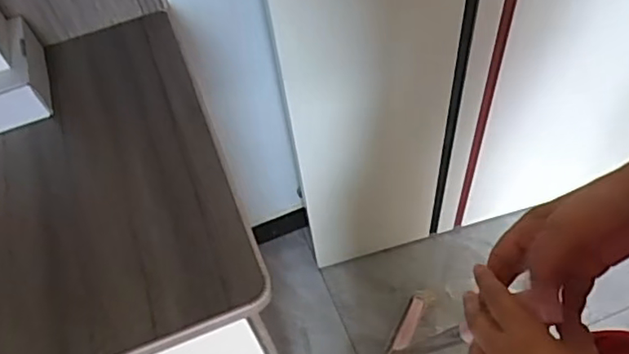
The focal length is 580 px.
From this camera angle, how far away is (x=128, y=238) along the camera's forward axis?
630 mm

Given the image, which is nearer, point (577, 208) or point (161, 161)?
point (577, 208)

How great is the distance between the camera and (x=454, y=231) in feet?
4.89

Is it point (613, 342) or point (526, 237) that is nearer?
point (526, 237)

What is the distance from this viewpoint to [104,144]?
0.70 metres

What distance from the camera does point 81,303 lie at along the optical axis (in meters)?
0.60

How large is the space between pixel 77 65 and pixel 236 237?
1.176 ft

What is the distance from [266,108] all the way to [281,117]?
0.05 meters

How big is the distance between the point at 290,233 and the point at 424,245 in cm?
34.4

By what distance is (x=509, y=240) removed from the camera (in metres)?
0.44

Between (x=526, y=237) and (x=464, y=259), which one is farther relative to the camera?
(x=464, y=259)

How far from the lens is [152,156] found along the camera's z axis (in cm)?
68.0

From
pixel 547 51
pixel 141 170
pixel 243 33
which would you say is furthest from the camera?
pixel 547 51

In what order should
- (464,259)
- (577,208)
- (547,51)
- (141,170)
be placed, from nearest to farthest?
(577,208) → (141,170) → (547,51) → (464,259)

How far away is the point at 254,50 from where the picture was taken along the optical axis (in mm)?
1043

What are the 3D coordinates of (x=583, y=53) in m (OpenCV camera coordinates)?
(0.592, -0.272, 1.272)

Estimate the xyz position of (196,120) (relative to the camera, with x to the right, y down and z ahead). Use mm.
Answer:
(-144, -69, 708)

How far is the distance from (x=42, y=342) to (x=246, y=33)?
619mm

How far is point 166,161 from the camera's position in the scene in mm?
671

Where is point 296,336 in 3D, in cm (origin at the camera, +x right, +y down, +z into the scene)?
(-4.2, 36.9, 135.3)

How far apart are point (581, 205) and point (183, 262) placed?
375 millimetres

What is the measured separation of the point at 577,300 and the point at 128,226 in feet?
1.47

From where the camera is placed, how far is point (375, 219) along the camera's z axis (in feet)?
4.58
